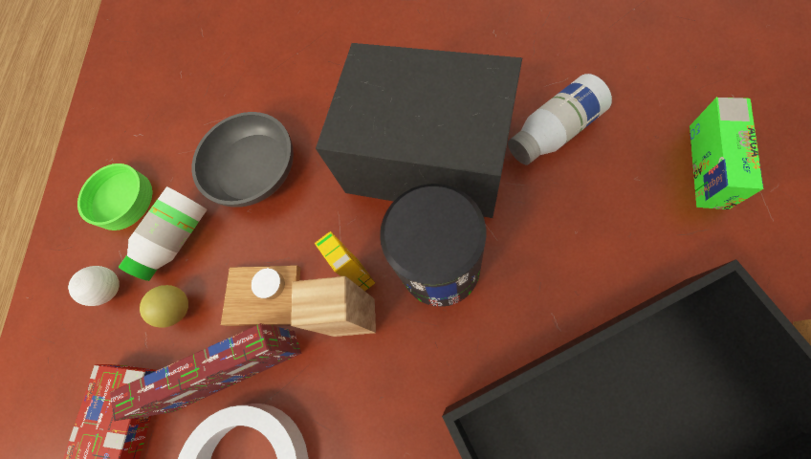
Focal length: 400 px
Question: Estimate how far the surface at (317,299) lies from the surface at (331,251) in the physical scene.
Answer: About 4.0cm.

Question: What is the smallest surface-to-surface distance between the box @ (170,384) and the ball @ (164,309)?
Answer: About 5.0cm.

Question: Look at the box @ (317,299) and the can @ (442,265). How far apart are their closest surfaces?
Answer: About 3.2cm.

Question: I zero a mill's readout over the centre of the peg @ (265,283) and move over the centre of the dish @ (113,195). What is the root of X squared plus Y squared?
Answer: About 22.1cm.

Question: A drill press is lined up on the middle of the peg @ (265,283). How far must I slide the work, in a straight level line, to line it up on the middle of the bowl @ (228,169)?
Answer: About 14.0cm.

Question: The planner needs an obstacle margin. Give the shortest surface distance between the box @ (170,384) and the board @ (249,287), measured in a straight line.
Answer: About 0.5cm.

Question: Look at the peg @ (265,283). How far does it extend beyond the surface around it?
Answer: About 1.1cm.

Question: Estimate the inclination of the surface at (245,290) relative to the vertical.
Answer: About 90 degrees.

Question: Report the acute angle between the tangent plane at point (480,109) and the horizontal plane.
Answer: About 0 degrees.

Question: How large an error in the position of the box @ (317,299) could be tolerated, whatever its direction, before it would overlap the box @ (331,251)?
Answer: About 0.7cm.

